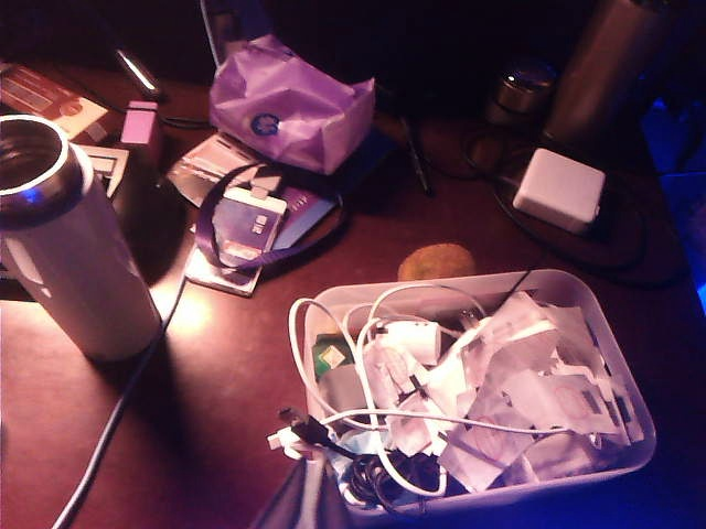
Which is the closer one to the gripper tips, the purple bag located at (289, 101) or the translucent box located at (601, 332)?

the translucent box

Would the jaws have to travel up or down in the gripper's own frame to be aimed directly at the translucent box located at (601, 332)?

down

